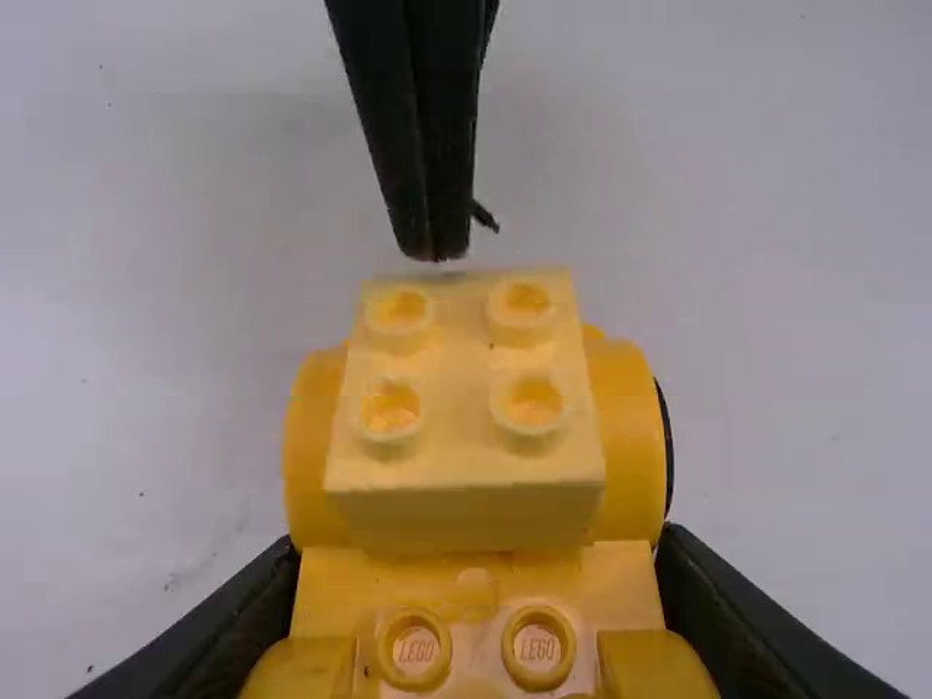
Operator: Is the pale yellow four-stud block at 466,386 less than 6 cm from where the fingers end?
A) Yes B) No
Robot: A
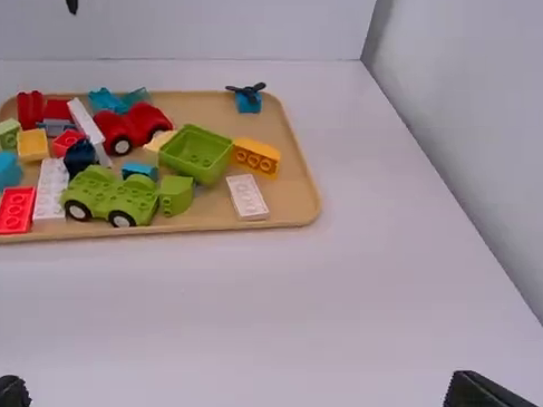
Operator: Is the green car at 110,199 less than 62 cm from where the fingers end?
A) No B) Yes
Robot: B
